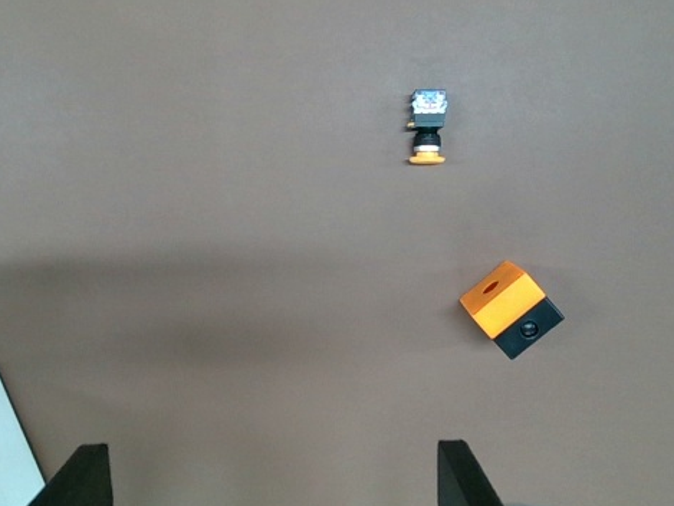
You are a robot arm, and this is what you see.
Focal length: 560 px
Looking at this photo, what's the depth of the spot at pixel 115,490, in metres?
0.712 metres
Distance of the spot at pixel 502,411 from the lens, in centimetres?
67.9 centimetres
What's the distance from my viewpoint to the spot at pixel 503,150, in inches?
24.7 inches
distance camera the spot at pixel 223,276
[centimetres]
66.0 centimetres
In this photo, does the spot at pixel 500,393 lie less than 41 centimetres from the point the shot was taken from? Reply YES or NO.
NO
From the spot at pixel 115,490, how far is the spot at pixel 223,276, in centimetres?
32.7 centimetres
